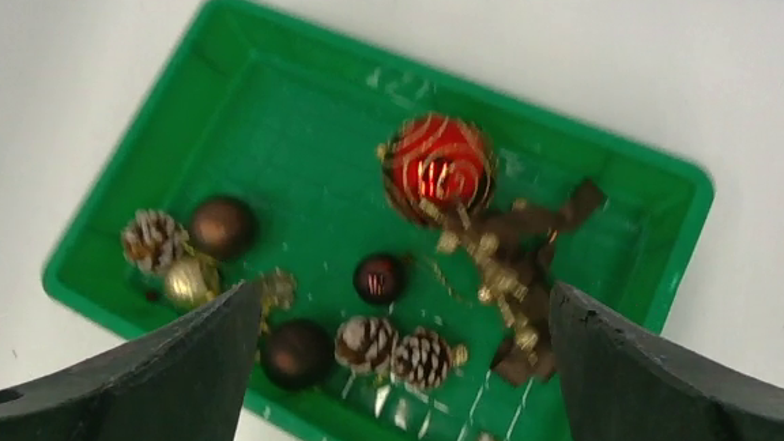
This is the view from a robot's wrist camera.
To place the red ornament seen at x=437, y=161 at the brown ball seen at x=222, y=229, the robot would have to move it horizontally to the left in the image.
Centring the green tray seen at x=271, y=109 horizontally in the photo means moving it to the right.
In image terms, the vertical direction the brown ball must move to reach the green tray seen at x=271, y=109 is up.
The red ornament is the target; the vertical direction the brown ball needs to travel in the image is up.
